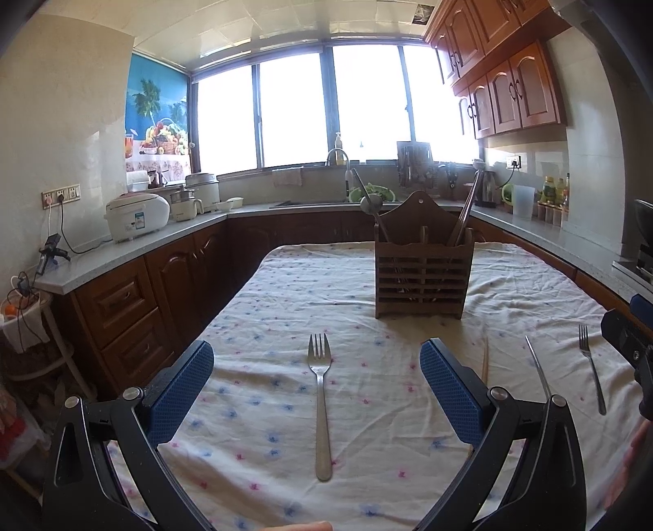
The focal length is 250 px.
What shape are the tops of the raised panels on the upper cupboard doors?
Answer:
Arched
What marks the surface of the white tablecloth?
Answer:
It is scattered with small blue and pink motifs.
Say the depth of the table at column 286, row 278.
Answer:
around 55.4 cm
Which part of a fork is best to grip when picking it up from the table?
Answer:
The handle, away from the tines
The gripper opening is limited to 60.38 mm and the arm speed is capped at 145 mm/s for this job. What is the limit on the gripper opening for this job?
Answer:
The gripper opening is limited to 60.38 mm.
